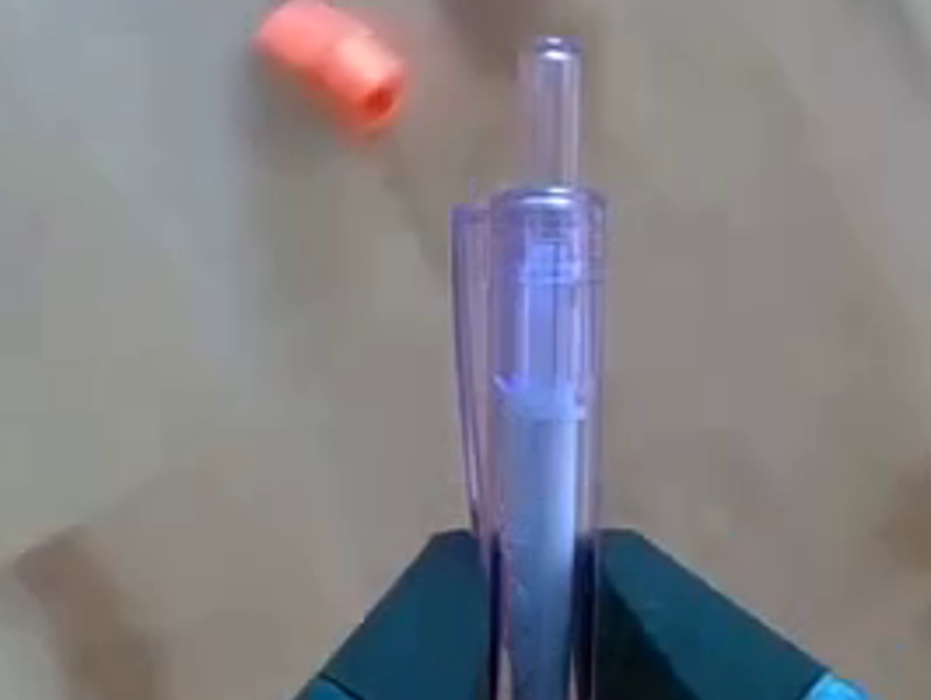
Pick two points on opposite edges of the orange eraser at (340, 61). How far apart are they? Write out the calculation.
Real size ≈ 2.5 cm
Endpoints: (277, 7), (396, 110)
Size in the image = sqrt((396 - 277)^2 + (110 - 7)^2) = 157 px
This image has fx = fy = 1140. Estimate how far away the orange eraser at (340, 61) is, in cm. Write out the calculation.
Distance = focal length * real size / size in the image = 1140 * 2.5 / 157 = 18.2 cm
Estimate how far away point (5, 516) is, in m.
0.176
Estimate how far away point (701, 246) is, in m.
0.179
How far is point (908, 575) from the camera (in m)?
0.177
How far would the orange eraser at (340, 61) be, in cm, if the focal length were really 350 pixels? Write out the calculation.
Distance = focal length * real size / size in the image = 350 * 2.5 / 157 = 5.6 cm
